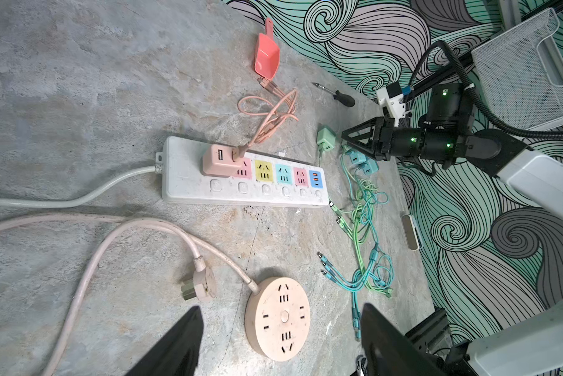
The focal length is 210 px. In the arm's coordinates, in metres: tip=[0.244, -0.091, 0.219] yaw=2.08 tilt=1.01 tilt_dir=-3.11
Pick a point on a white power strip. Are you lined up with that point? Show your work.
White power strip: pixel (187, 182)
Spot straight below the gripper: (176, 297)
Gap right in the image ≈ -0.015 m, ignoring height (the point only appears right of the landing spot because of the viewpoint)
Gap up in the image ≈ 0.126 m
Image right, in the arm's axes = (cos(yaw), sin(yaw)) = (cos(2.08), sin(2.08)) = (-0.487, 0.873)
Image up, in the arm's axes = (-sin(yaw), cos(yaw)) = (-0.873, -0.487)
Move = gap right · image right + gap up · image up = -0.015 · (-0.487, 0.873) + 0.126 · (-0.873, -0.487) = (-0.103, -0.074) m
New position = tip + move = (0.244, -0.091) + (-0.103, -0.074) = (0.141, -0.165) m
Length of the move = √((-0.103)² + (-0.074)²) = 0.127 m
Lined up (within 0.02 m)? 0.127 ≥ 0.02, so no
